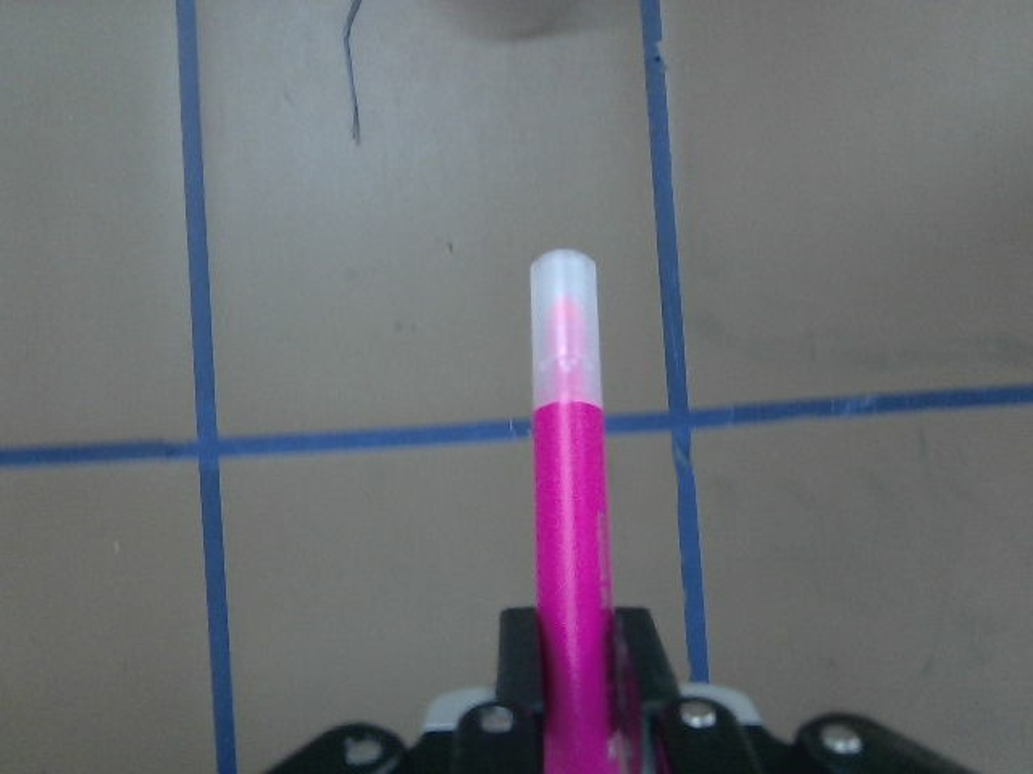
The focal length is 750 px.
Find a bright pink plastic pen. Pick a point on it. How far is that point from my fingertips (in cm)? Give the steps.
Where the fingertips would meet: at (574, 657), depth ~ 16.0 cm
Bright pink plastic pen: at (575, 608), depth ~ 14.8 cm
Forward = object depth - fingertip depth = 14.8 - 16.0 = -1.2 cm
Right of the fingertips ~ -0.1 cm
Down from the fingertips ~ -1.4 cm
Distance = sqrt(forward**2 + right**2 + down**2) = sqrt((-1.2)**2 + (-0.1)**2 + (-1.4)**2) = 1.8 cm
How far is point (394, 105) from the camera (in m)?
0.38
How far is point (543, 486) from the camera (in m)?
0.16
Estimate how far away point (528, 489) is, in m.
0.38
